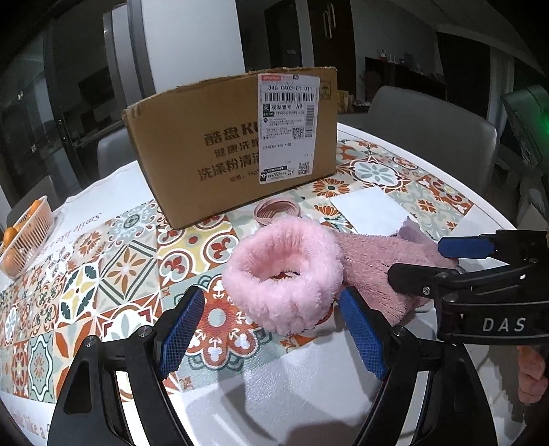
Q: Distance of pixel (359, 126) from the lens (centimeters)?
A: 209.1 cm.
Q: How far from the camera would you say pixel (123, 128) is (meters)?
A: The camera is 0.471 m from pixel (123, 128).
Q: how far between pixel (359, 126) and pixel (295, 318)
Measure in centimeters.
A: Just about 257.8 cm.
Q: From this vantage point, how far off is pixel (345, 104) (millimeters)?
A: It's about 1937 mm away.
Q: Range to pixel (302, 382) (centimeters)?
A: It's roughly 10.9 cm from the lens.
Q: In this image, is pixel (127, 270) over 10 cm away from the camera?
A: yes
